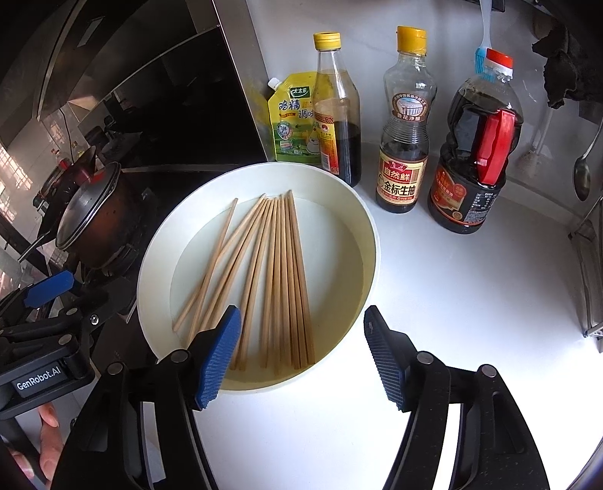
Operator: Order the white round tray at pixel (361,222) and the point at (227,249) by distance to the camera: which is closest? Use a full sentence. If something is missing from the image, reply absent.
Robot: Weighing the white round tray at pixel (361,222) against the point at (227,249) for camera distance, the nearer is the white round tray at pixel (361,222).
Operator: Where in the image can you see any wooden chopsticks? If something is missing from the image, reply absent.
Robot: (274,278)
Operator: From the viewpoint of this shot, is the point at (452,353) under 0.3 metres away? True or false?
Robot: true
